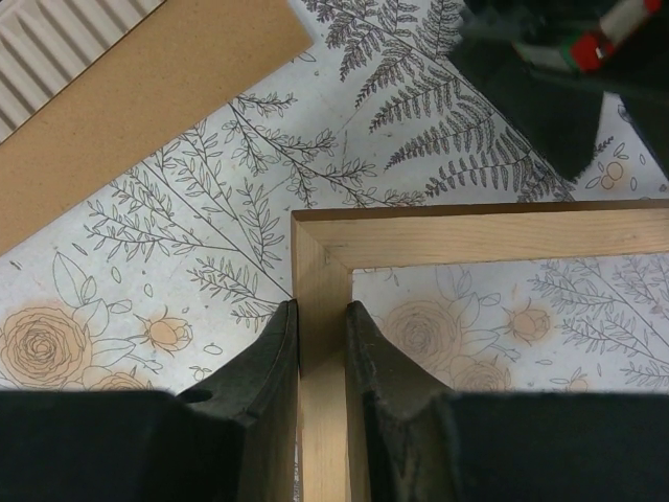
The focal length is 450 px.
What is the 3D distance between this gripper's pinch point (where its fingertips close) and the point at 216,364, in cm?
8.4

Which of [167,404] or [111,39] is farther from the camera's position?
[111,39]

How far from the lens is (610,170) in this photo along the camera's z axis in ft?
0.715

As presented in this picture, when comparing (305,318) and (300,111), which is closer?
(305,318)

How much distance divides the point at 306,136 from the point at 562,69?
11.1 cm

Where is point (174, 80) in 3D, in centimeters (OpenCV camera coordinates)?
(-6.7, -7.1, 18.7)

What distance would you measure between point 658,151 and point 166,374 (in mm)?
199

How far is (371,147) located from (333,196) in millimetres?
27

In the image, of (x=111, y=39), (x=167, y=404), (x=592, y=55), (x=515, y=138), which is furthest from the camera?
(x=515, y=138)

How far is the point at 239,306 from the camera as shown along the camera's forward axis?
0.675 ft

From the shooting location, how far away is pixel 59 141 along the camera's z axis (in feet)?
0.612

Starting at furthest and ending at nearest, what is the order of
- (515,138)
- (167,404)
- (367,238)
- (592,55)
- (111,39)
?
(515,138) > (111,39) > (367,238) > (592,55) > (167,404)

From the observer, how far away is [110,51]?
0.599ft

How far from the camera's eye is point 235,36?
188 mm

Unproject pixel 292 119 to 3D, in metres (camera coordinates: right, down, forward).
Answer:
(-0.019, -0.057, 0.198)

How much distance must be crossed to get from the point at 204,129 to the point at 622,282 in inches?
8.39

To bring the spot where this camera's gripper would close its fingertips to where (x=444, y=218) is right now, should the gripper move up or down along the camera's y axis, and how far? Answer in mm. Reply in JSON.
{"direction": "up", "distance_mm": 30}

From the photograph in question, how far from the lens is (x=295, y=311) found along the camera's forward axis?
0.131 metres

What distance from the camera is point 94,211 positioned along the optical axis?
0.635 ft

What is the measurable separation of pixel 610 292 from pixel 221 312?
7.50 inches

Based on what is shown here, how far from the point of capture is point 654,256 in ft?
0.742

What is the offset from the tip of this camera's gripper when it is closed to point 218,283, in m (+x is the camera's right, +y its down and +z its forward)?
(-0.048, -0.005, 0.054)

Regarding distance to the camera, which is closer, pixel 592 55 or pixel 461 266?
pixel 592 55

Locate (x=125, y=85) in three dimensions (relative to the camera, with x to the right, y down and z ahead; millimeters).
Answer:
(-87, -69, 185)

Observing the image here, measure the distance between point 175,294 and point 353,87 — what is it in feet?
0.399

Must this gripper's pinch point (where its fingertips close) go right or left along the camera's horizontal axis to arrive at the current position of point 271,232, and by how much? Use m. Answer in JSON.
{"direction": "left", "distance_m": 0.025}

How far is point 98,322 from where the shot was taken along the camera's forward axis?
19.9 centimetres
